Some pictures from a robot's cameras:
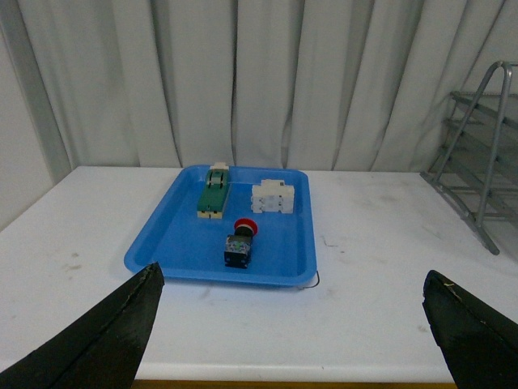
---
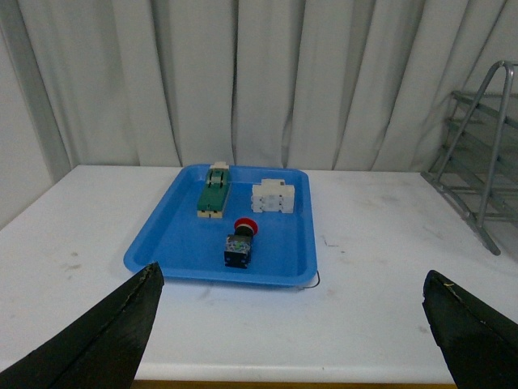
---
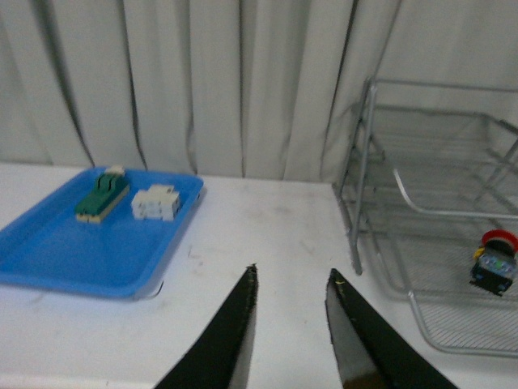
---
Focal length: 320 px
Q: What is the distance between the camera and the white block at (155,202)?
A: From where the picture was taken, the white block at (155,202) is about 55.3 cm away.
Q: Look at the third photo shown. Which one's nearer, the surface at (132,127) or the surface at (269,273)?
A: Between the surface at (132,127) and the surface at (269,273), the one more in the foreground is the surface at (269,273).
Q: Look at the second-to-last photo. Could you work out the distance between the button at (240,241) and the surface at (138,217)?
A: Taking depth into account, the button at (240,241) and the surface at (138,217) are 21.4 cm apart.
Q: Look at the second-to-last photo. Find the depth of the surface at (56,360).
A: The distance from the camera to the surface at (56,360) is 6.2 cm.
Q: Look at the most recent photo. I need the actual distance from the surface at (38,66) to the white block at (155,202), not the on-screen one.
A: In the real scene, the surface at (38,66) and the white block at (155,202) are separated by 33.5 cm, point to point.
